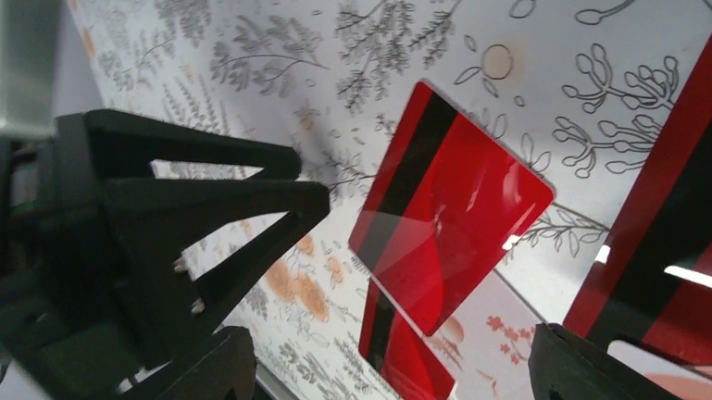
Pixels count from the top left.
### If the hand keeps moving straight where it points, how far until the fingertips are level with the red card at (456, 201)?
Approx. 5 cm

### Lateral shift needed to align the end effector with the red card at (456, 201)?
Right by 2 cm

